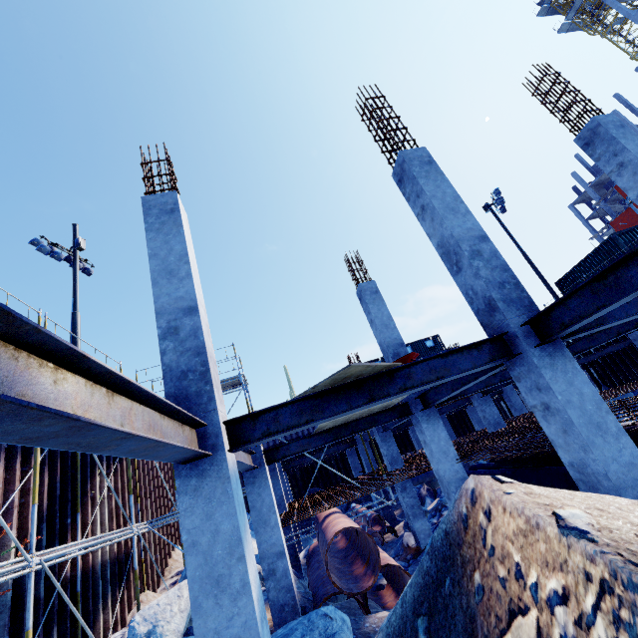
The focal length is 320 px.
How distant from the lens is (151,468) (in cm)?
1557

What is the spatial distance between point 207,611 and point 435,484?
20115mm

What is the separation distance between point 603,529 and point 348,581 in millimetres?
8827

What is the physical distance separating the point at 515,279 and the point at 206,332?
5006 mm

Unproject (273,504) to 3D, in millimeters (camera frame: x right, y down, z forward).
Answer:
(-1128, 4624, 7934)

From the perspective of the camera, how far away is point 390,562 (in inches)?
310

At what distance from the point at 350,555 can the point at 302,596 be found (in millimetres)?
2432

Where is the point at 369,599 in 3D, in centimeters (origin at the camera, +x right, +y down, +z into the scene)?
(137, 764, 869)

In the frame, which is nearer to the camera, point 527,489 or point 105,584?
point 527,489

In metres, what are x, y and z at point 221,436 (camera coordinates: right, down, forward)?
(-1.19, 1.44, 3.92)

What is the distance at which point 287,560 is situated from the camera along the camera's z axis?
24.4 feet

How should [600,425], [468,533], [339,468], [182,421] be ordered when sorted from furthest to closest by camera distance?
[339,468] → [600,425] → [182,421] → [468,533]

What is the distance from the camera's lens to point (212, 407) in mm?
4066

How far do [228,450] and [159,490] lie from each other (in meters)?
15.1

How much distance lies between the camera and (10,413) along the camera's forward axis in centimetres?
122

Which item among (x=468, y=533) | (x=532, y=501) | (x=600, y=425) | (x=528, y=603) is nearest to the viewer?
(x=528, y=603)

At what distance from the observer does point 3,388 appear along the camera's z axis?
4.33 feet

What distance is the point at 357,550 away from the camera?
9.56 metres

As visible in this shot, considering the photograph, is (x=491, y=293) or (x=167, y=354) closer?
(x=167, y=354)

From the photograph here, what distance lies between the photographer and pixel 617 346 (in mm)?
18000

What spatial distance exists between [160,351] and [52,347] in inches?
116

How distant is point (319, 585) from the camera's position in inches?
317

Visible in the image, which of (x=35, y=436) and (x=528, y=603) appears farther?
(x=35, y=436)
